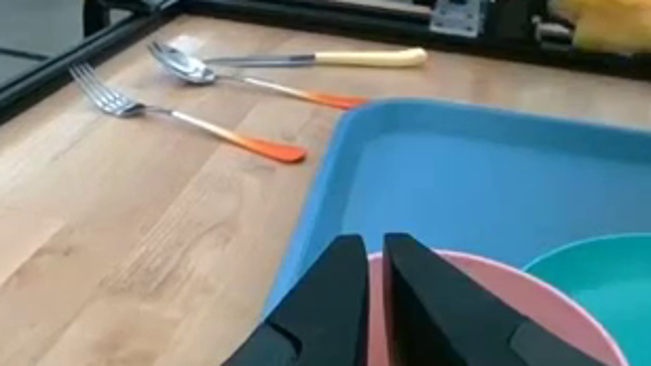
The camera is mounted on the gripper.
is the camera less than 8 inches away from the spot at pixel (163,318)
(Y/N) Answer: N.
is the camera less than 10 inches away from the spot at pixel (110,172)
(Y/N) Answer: N.
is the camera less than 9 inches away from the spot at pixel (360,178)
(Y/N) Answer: N.
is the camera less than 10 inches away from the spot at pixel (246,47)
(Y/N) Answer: N.
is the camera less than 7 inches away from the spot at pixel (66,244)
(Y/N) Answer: N.
